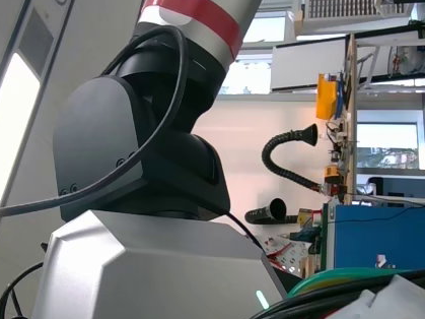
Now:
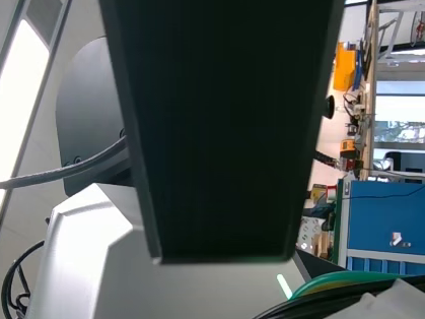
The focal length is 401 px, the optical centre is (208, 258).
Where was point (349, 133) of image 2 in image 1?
[332, 159]
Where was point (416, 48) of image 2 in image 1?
[393, 79]
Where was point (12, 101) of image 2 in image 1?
[3, 130]
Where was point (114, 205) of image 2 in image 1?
[107, 229]
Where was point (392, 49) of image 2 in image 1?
[370, 80]
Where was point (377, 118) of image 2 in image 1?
[359, 145]
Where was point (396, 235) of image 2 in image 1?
[380, 257]
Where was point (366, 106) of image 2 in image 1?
[348, 133]
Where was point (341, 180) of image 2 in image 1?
[326, 204]
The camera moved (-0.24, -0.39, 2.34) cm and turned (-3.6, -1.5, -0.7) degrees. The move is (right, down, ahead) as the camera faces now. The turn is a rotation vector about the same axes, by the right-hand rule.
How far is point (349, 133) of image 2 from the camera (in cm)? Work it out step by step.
Match in image 1: (332, 159)
Lens distortion: small
Without the rotation = (332, 159) rotated by (3.6, 1.5, 0.7) degrees = (347, 132)
Disparity in x = 347 - 349 = -2 px, too small to triangulate
Estimated depth ≈ 298.7 cm
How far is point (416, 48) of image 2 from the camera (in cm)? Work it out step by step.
Match in image 1: (393, 79)
Lens distortion: small
Without the rotation = (393, 79) rotated by (3.6, 1.5, 0.7) degrees = (414, 48)
Disparity in x = 414 - 416 = -2 px, too small to triangulate
Estimated depth ≈ 318.2 cm
